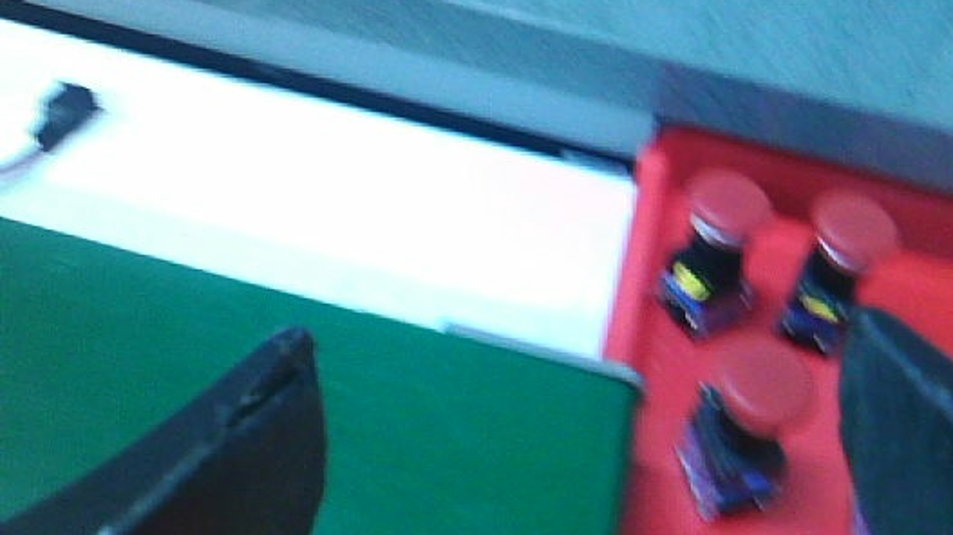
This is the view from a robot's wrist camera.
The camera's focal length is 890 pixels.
Moving straight along its axis, the tool tip reaches the level of the red button near x=762, y=373 after 186 mm.
The arm's lateral step to align the jaws with the red button near x=762, y=373 is 66 mm right.
Distance from the fingertips to the small black plug near x=69, y=105: 449 mm.
